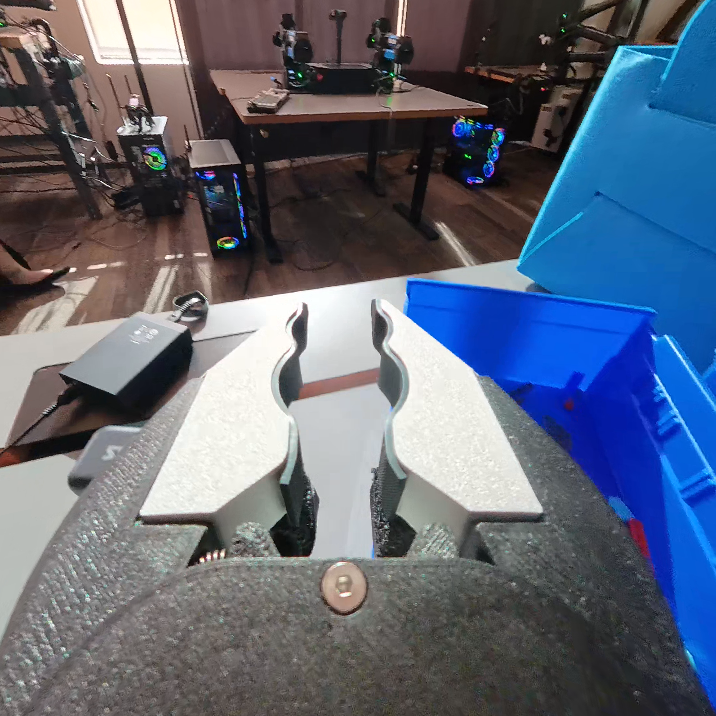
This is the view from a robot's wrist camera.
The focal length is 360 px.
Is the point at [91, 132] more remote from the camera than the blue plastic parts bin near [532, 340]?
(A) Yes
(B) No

(A)

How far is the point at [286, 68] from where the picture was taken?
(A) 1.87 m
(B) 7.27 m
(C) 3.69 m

(A)

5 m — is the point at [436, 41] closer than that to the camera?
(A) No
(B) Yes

(B)

